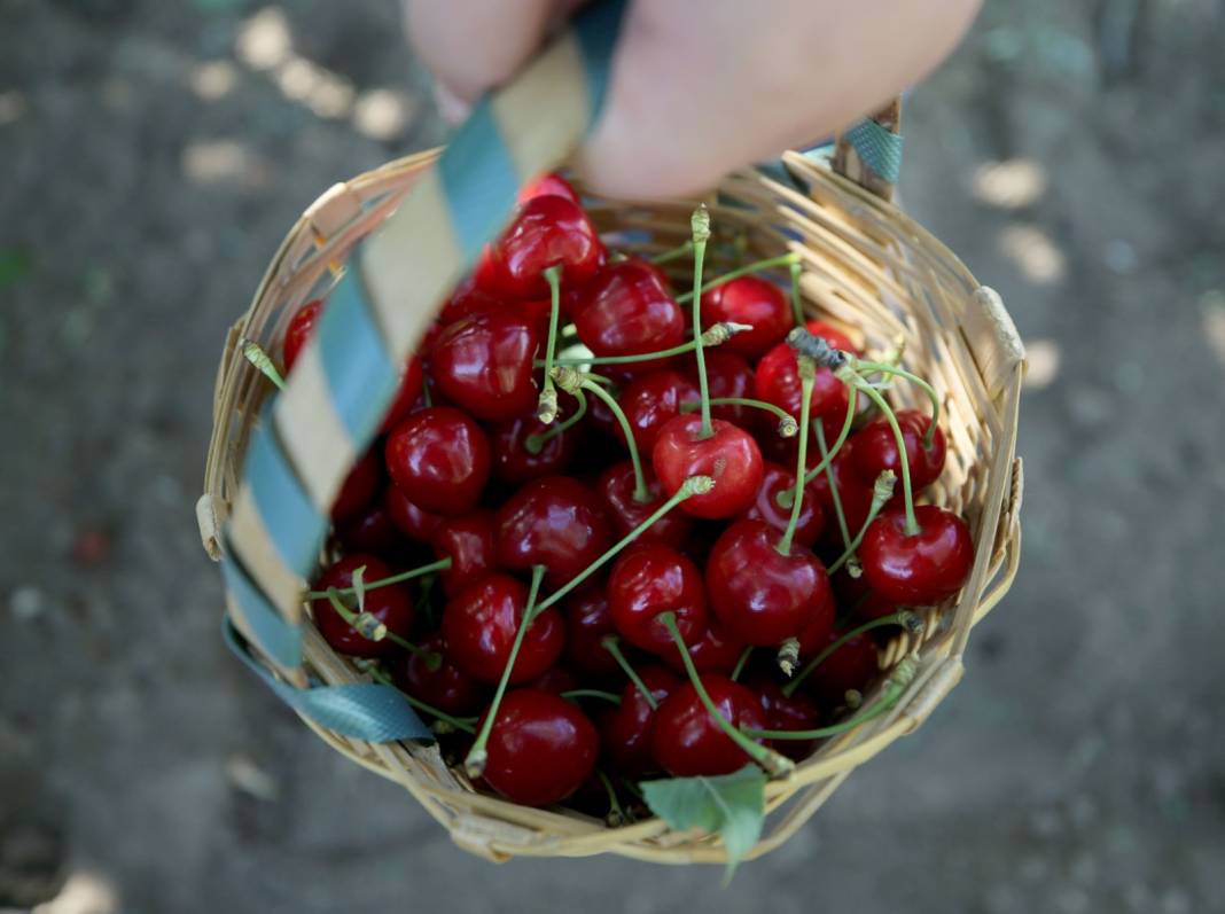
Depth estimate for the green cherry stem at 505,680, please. 309 mm.
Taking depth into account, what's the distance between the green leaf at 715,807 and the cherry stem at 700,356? 88 mm.
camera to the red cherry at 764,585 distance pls 311 mm.
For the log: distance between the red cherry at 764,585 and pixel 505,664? 53 mm.
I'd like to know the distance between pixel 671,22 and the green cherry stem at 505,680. 127 mm.
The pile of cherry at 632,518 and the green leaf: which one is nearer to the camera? The green leaf.
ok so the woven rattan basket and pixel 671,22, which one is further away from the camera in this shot The woven rattan basket.
